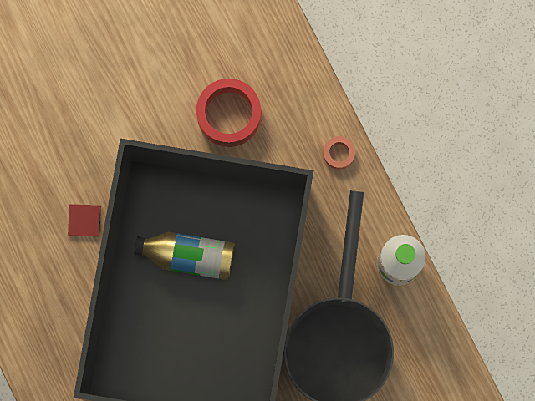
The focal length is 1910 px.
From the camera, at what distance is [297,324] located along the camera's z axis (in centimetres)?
303.5

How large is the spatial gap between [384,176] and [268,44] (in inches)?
11.31

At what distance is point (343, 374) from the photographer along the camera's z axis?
9.948ft

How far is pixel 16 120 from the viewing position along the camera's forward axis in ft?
10.13

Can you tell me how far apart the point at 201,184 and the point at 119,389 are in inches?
13.93

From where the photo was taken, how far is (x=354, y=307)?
3033 millimetres

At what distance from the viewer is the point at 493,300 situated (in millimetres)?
3992

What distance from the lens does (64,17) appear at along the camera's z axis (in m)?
3.11

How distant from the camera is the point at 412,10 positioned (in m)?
4.07

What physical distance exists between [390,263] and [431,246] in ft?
3.57

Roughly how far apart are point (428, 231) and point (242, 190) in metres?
1.02

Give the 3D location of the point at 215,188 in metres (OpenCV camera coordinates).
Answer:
(-0.084, -0.020, 3.071)

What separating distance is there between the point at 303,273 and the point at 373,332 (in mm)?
146

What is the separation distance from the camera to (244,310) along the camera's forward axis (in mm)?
3046

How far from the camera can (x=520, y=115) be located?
404.4 cm

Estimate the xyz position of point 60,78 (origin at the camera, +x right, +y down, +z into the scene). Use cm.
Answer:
(-33.6, -19.8, 309.7)

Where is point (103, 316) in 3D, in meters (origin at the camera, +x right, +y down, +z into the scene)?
(-0.262, 0.184, 3.034)

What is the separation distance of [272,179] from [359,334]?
11.22 inches
